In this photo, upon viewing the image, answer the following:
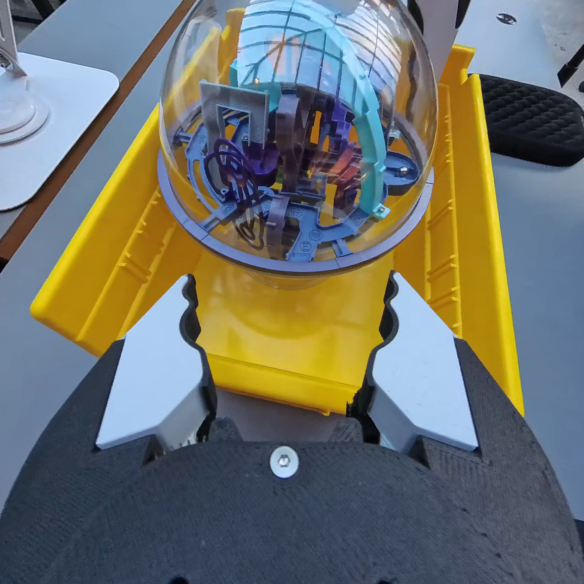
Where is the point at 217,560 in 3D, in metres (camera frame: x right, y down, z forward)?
(-0.012, 0.042, 0.039)

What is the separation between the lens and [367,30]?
100 millimetres

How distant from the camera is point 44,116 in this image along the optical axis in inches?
10.76

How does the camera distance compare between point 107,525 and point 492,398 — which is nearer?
point 107,525

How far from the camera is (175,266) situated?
0.19 meters

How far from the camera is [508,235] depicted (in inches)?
10.28

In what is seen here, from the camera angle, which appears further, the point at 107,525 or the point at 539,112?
the point at 539,112

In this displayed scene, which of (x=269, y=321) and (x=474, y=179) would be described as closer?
(x=474, y=179)

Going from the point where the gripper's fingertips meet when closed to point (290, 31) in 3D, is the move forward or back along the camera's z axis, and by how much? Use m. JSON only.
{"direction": "back", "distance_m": 0.055}

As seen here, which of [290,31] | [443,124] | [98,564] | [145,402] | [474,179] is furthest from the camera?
[443,124]

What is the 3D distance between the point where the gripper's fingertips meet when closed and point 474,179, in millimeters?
133

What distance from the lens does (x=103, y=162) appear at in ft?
0.87

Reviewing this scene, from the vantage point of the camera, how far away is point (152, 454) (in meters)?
0.06

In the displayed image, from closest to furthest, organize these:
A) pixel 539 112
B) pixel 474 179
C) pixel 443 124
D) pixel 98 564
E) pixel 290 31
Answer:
1. pixel 98 564
2. pixel 290 31
3. pixel 474 179
4. pixel 443 124
5. pixel 539 112

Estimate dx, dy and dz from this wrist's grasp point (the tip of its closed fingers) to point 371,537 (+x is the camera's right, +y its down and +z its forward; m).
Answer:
(0.014, 0.055, -0.112)

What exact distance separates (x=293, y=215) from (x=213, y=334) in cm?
12.7

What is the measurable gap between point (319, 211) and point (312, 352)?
120 mm

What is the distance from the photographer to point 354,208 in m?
0.13

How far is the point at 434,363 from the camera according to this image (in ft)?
0.25

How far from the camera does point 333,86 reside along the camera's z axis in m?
0.10

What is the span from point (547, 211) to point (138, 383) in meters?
0.41

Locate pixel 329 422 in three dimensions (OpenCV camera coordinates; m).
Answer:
(0.029, 0.100, 0.188)

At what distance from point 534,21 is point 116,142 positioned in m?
0.71

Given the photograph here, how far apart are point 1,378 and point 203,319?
6.01 inches

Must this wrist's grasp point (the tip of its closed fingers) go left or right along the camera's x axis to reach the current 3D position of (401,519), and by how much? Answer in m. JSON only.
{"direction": "right", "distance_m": 0.020}

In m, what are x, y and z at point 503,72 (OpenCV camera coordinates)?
(0.316, -0.329, 0.367)

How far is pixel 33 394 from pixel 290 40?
275 mm
